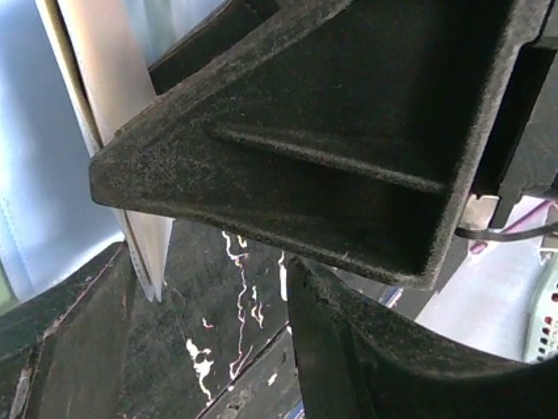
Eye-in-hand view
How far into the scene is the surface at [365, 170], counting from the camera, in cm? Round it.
10
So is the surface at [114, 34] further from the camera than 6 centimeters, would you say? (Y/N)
Y
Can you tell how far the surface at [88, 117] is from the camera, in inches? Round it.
4
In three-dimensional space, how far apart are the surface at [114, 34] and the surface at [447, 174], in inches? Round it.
4
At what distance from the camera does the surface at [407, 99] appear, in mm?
104
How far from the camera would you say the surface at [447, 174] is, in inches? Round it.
4
